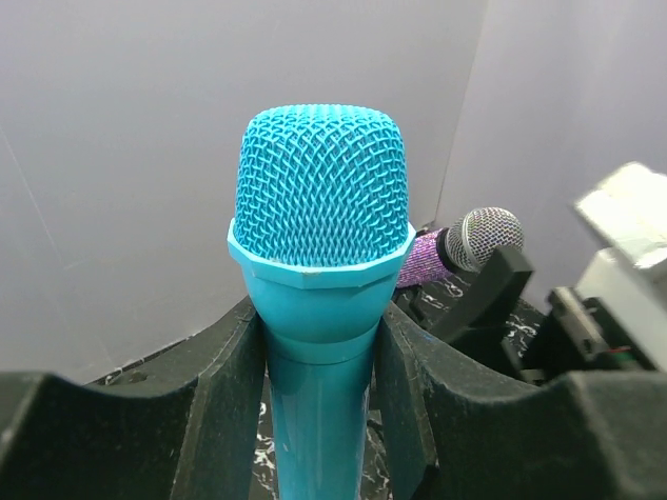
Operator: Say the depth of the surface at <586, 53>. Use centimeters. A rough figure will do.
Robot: It's 65 centimeters away.
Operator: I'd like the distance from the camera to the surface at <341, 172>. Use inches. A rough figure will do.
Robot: Roughly 4 inches from the viewpoint.
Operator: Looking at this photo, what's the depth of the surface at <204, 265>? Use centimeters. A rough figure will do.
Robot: It's about 72 centimeters away.
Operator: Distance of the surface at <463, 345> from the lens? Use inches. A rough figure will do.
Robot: 8 inches, roughly.
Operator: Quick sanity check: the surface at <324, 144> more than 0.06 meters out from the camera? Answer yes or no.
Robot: Yes.
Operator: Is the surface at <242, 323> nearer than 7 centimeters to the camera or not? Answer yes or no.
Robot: No.
